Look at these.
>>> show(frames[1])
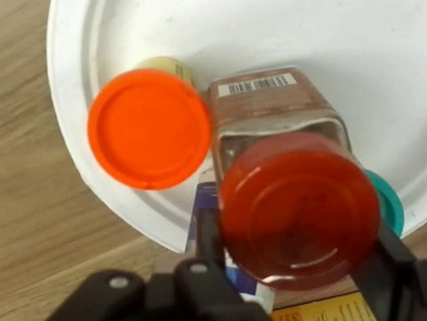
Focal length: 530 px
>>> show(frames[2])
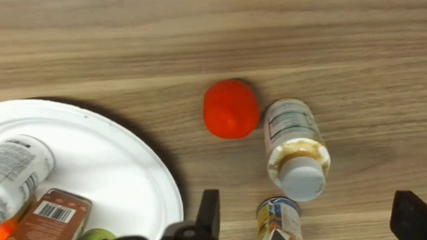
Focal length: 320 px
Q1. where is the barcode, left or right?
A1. Left.

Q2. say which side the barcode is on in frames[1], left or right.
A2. Right.

